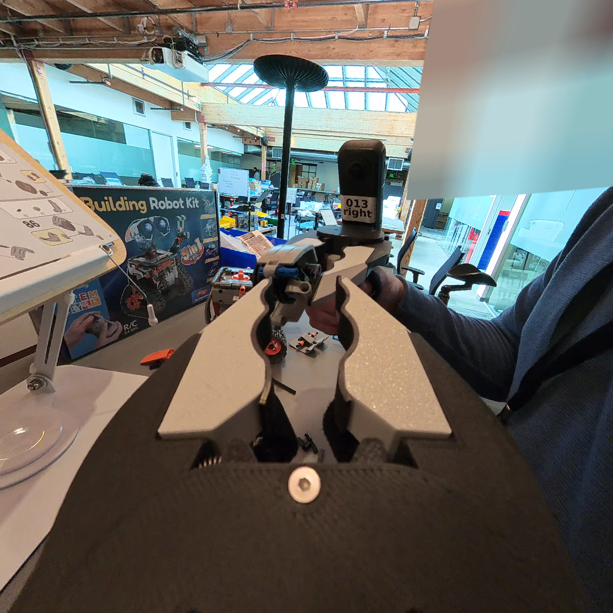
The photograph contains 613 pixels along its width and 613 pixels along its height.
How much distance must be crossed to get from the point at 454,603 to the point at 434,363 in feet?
0.176

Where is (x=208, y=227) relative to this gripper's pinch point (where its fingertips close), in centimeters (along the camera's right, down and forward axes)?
(-20.3, -14.8, 38.0)

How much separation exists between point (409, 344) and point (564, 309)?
222 mm

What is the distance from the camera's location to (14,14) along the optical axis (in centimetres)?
369.6

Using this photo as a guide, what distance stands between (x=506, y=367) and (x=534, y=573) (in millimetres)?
372

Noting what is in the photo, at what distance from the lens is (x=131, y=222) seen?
1.274 feet

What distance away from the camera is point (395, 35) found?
3060 mm

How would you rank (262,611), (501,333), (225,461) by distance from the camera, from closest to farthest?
(262,611), (225,461), (501,333)

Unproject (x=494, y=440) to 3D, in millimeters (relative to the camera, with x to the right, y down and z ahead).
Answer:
(44, 31, 60)

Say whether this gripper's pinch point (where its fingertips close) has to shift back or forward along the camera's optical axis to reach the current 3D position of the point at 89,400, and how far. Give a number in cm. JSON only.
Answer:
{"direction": "forward", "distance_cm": 14.9}

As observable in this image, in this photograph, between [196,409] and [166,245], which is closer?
[196,409]

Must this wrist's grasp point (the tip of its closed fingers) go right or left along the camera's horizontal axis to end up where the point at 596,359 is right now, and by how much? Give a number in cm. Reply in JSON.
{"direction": "right", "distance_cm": 22.7}

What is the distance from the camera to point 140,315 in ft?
1.427

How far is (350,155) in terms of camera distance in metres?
0.243

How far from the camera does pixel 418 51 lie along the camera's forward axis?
10.342 feet

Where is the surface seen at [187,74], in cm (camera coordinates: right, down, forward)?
(-167.1, -326.4, 362.4)

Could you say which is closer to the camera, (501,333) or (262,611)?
(262,611)

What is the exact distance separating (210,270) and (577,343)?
569mm

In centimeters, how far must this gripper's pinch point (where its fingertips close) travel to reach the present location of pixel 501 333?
34.0

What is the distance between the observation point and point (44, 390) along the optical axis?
299 millimetres

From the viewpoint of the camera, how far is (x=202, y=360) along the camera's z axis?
0.082 metres

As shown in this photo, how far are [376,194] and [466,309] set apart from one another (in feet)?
11.790

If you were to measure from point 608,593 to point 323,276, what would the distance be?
9.47 inches

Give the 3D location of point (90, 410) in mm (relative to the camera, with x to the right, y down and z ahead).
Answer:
(-244, 117, 291)

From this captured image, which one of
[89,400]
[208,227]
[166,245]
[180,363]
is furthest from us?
[208,227]

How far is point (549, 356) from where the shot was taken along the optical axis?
0.233m

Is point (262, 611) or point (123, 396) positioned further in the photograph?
point (123, 396)
